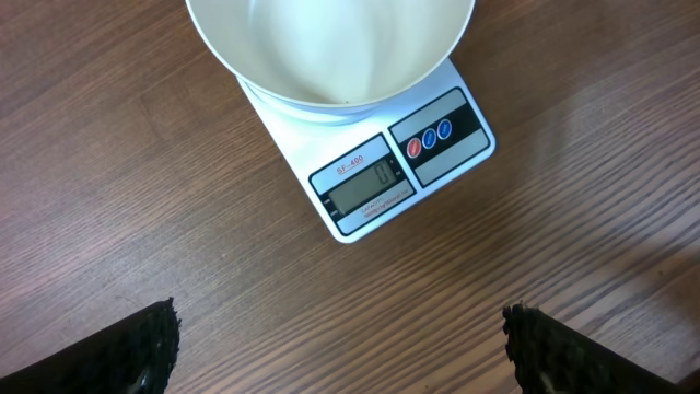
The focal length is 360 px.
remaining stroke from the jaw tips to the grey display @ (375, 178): 0.18 m
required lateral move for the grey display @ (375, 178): right
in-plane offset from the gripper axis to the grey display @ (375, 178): 0.02 m to the right / 0.04 m down
